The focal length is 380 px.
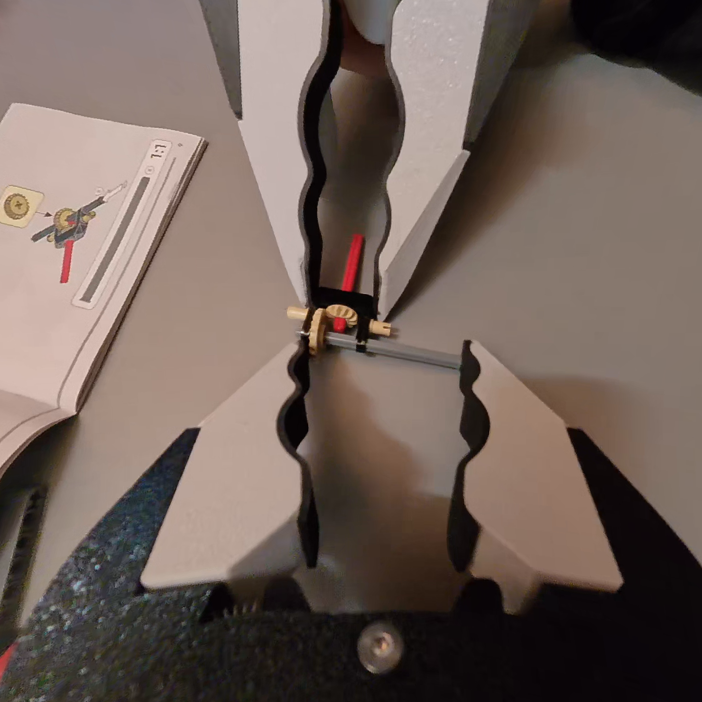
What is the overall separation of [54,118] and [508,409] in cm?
25.6

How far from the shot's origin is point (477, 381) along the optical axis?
0.347 ft

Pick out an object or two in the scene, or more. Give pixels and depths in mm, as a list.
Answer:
- tan gear (318, 331): 146 mm
- long grey rod (402, 347): 145 mm

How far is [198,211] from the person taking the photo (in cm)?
18.9

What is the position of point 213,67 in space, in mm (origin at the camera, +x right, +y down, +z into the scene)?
(-67, -142, 217)

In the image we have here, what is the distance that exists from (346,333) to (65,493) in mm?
122

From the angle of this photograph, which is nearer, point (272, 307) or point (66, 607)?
point (66, 607)

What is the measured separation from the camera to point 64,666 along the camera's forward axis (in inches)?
2.02

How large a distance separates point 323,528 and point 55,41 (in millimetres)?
287

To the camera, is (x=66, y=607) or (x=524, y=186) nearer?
(x=66, y=607)

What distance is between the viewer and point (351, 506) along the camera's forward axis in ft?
0.444

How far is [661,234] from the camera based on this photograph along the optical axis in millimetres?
155

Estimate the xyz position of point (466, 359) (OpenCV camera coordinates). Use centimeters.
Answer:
(3.9, 0.4, 12.3)

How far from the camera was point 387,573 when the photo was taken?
0.414 ft

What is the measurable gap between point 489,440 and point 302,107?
0.111 m

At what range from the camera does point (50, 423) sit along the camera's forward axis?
153 millimetres

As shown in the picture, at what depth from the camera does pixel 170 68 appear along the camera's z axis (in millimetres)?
220
